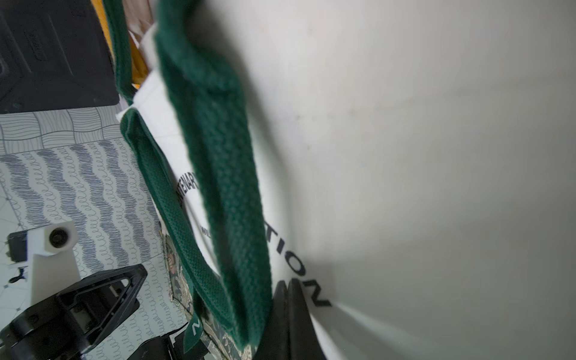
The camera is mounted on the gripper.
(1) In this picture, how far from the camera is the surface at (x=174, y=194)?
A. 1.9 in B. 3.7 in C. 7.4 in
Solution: C. 7.4 in
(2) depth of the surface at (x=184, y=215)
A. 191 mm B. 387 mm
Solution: A. 191 mm
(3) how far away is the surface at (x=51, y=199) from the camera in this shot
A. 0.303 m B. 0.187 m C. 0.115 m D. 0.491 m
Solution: D. 0.491 m
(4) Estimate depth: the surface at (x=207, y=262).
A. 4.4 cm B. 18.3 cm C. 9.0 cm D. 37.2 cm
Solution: B. 18.3 cm
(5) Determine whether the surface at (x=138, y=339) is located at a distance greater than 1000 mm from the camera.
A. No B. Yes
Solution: A. No
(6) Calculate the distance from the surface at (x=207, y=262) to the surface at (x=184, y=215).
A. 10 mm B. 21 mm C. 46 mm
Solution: C. 46 mm
